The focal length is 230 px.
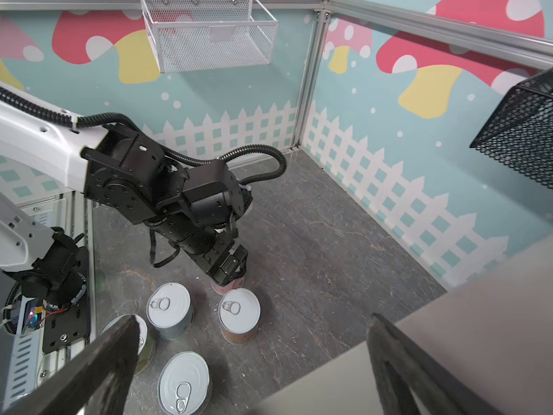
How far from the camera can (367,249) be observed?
627 millimetres

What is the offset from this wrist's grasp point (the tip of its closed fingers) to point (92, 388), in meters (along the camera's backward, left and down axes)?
(0.029, 0.044, 0.004)

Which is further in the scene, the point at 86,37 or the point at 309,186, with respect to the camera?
the point at 309,186

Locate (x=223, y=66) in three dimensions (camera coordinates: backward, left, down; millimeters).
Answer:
(-480, 115, -284)

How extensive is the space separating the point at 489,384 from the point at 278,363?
36.2 cm

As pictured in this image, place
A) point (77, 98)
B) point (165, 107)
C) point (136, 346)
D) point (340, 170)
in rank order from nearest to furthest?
point (136, 346) → point (77, 98) → point (165, 107) → point (340, 170)

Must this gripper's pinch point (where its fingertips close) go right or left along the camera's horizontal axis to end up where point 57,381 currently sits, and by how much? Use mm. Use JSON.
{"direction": "left", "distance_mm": 48}

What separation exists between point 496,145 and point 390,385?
367mm

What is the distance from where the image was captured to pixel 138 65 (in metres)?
0.509

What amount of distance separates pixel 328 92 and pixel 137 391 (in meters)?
0.841

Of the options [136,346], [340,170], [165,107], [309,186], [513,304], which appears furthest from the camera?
[340,170]

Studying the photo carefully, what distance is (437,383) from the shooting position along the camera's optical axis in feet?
0.220

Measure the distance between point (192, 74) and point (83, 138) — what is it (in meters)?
0.466

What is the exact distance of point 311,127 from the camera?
87.8cm

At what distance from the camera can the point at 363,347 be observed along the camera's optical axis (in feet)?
0.442

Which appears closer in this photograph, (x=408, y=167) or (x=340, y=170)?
(x=408, y=167)

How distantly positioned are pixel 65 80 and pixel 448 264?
96.4 cm

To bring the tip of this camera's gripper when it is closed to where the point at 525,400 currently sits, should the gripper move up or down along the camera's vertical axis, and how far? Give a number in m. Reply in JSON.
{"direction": "down", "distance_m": 0.042}

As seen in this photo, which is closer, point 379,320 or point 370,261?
point 379,320

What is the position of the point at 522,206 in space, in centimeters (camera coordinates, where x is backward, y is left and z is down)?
(-47.0, -43.9, -0.2)

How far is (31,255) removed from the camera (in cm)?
31.7

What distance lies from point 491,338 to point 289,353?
1.182ft

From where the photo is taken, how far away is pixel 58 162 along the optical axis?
0.202 metres

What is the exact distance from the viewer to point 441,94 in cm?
51.6

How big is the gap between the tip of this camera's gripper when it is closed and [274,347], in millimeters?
403

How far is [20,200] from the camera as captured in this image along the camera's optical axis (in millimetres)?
547

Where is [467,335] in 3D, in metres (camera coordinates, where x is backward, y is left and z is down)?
(-0.149, -0.108, 0.069)
